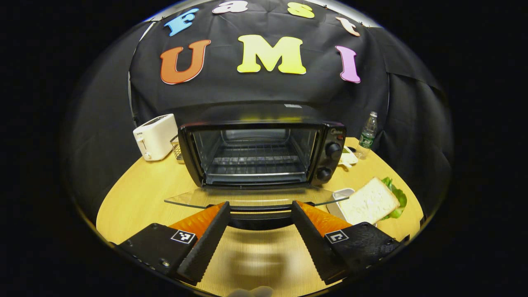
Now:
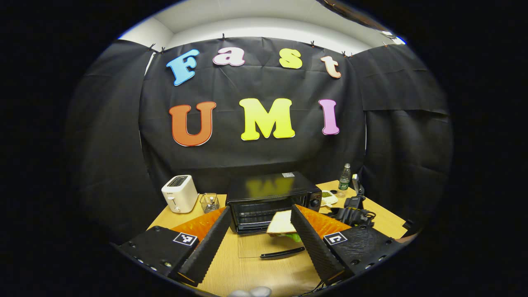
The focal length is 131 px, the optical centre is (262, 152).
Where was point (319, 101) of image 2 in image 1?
[336, 47]
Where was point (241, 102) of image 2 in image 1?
[240, 38]
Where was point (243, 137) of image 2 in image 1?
[240, 68]
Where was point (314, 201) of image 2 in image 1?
[332, 146]
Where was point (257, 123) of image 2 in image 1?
[258, 56]
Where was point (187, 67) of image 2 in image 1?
[184, 21]
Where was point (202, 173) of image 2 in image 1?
[188, 112]
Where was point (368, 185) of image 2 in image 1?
[385, 157]
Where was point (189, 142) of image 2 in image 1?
[177, 79]
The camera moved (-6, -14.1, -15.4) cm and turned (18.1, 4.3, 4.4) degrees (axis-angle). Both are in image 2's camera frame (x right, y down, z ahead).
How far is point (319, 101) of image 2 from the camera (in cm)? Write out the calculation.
Match in image 1: (336, 47)
Lens distortion: too large to triangulate
Estimated depth ≈ 74.5 cm
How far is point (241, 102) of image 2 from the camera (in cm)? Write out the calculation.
Match in image 1: (240, 38)
Lens distortion: too large to triangulate
Estimated depth ≈ 68.8 cm
